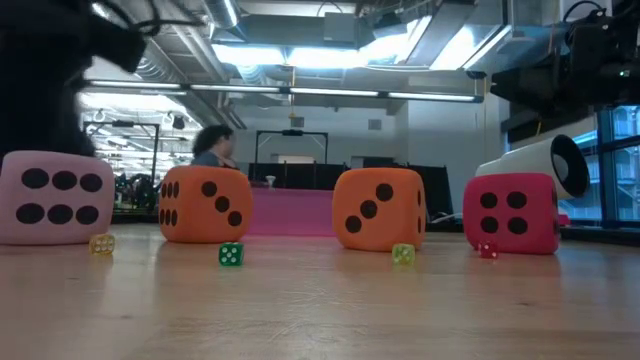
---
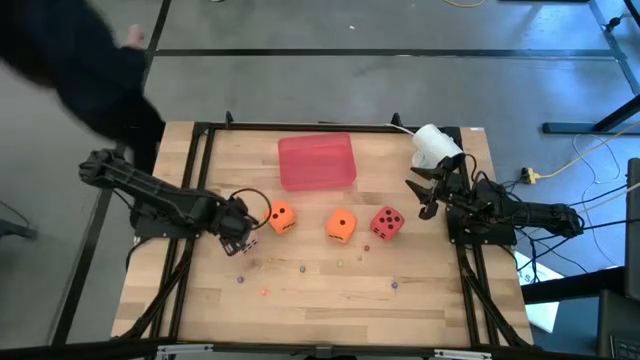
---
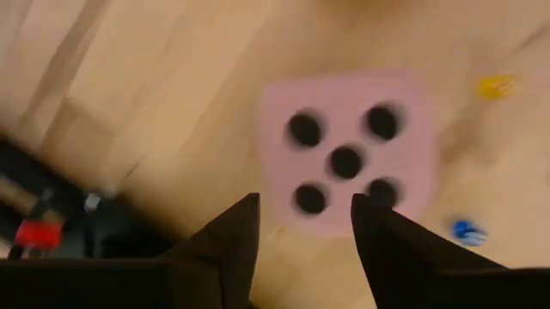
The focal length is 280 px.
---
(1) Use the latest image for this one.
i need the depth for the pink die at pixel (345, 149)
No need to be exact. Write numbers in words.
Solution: twenty centimetres
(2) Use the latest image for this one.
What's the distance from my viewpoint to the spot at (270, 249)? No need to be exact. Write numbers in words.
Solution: twenty-two centimetres
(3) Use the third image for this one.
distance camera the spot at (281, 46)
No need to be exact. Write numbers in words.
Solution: nineteen centimetres
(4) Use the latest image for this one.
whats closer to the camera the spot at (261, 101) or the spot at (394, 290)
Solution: the spot at (394, 290)
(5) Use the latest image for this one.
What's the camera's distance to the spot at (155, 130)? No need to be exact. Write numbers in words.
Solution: twenty centimetres
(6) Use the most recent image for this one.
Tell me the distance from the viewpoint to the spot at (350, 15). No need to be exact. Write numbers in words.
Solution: eighteen centimetres
